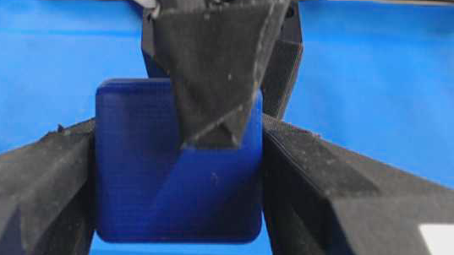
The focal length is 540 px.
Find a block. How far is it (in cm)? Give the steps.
Pixel: (167, 176)
Endpoints: (95, 161), (260, 161)
Size in the image = 260 − 95 = 165 px
True size ≈ 4.1 cm
Distance = focal length × true size / size in the image = 540 × 4.1 / 165 = 13.4 cm
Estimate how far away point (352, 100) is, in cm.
53.3
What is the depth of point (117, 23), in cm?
60.1
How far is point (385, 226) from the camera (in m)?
0.09
